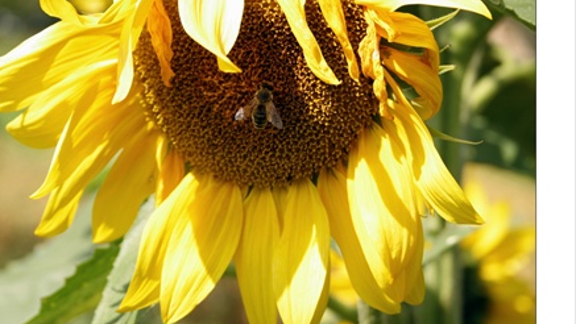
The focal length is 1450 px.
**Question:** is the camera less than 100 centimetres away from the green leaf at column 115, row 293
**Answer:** yes

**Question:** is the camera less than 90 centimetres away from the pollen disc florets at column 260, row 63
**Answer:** yes

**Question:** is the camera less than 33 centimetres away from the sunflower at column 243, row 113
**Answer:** no

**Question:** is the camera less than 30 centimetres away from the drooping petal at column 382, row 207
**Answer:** no

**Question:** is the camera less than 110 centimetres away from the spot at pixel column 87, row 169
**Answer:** yes

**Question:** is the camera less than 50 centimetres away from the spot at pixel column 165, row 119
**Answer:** no

